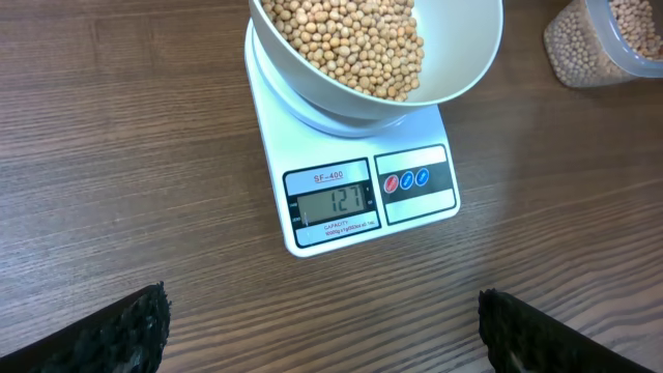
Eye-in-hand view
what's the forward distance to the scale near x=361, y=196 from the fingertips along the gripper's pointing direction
Approx. 15.6 cm.

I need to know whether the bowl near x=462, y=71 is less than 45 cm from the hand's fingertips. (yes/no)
Yes.

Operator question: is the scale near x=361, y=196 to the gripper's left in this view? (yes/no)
No.

